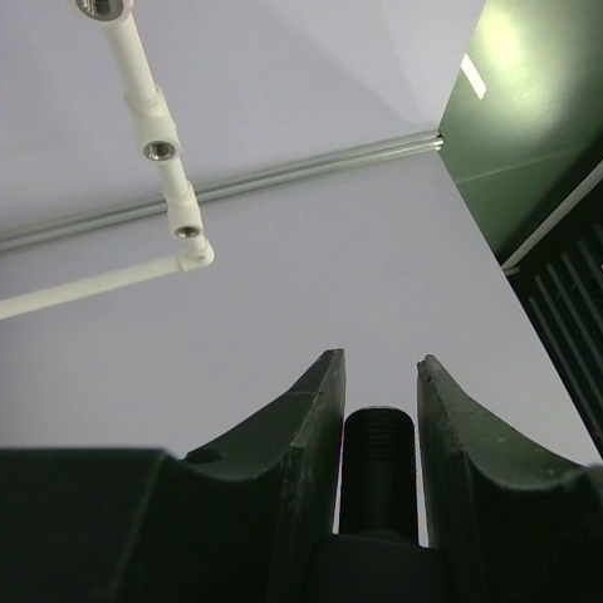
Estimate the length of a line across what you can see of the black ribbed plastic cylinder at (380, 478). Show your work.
Actual size: about 3.2 cm
Edge pixels: (378, 531), (384, 408)
Size in pixels = sqrt((384 - 378)^2 + (531 - 408)^2) = 123 px
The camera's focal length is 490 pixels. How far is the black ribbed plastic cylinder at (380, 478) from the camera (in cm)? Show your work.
Depth = focal length * actual size / size in pixels = 490 * 3.2 / 123 = 12.7 cm
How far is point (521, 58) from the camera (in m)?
1.272
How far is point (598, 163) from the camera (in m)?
1.870
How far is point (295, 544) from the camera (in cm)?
7.0
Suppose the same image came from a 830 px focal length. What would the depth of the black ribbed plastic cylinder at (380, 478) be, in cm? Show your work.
Depth = focal length * actual size / size in pixels = 830 * 3.2 / 123 = 21.6 cm
